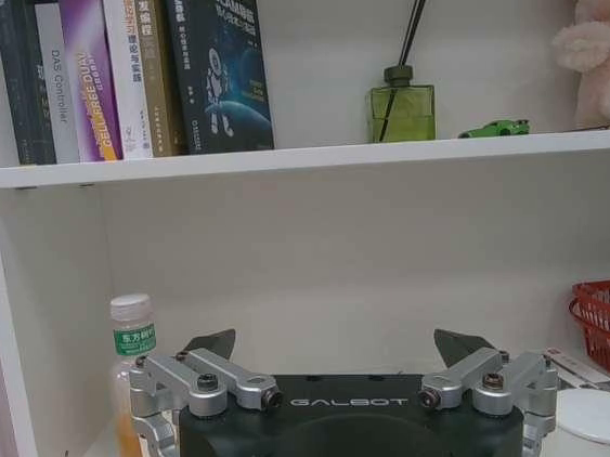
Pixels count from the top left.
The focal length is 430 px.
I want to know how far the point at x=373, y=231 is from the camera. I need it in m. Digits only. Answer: 0.662
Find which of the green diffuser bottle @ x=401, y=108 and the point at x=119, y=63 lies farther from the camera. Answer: green diffuser bottle @ x=401, y=108
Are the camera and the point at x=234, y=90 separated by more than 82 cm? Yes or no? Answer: No
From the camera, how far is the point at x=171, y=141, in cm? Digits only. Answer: 44.0
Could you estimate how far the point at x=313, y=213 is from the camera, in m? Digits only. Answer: 0.654
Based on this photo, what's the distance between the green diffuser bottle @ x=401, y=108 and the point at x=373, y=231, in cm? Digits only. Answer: 18.5
